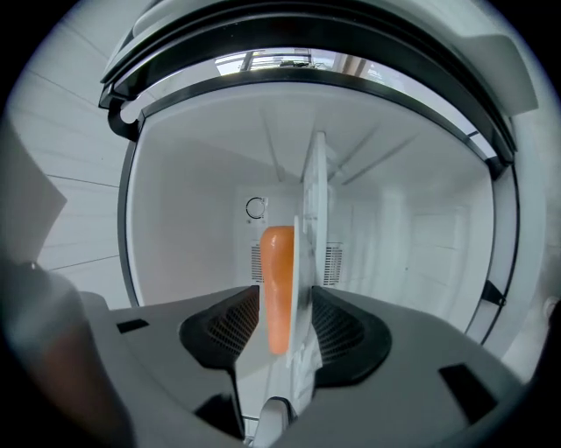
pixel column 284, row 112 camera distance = 8.0 centimeters
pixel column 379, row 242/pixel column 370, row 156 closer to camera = pixel column 370, row 156
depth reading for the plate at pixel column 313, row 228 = 11.6 centimeters
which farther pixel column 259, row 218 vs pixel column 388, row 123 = pixel column 259, row 218
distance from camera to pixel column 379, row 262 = 26.6 centimeters
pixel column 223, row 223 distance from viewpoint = 23.9 centimeters
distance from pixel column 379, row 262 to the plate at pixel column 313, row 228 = 26.7 centimeters
